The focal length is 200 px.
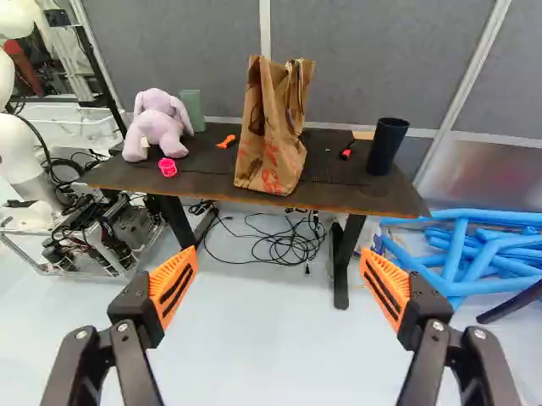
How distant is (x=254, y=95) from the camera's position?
17.33 inches

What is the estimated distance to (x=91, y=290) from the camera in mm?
1038

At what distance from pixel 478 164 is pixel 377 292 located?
52.39 inches

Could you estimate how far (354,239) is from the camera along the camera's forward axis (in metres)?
0.929

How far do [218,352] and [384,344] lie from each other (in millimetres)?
709

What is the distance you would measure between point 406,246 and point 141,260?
5.144 ft

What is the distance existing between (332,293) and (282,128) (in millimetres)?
852

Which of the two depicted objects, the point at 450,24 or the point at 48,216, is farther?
the point at 48,216

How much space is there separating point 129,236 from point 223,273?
0.519 m

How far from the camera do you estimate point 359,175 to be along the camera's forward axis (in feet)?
2.273

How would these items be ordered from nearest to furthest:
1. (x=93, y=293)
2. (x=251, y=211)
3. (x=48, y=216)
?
(x=48, y=216)
(x=93, y=293)
(x=251, y=211)

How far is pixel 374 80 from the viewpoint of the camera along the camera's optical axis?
0.901m

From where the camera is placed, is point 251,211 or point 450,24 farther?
point 251,211

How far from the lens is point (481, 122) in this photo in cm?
90.2

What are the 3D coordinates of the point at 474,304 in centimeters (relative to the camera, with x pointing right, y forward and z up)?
(98.7, 99.3, -46.9)

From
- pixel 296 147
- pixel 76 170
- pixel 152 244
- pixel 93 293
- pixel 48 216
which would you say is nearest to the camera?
pixel 296 147

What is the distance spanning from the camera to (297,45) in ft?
2.787

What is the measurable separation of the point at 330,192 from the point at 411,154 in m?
0.754

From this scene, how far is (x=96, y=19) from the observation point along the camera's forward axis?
0.862 m

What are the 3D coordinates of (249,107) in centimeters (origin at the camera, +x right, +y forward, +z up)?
(-6.6, 45.7, 23.4)

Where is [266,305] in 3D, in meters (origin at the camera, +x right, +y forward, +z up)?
(-0.060, 0.990, -0.465)

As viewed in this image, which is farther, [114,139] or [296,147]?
[114,139]

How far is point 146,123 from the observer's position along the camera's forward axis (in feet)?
2.245
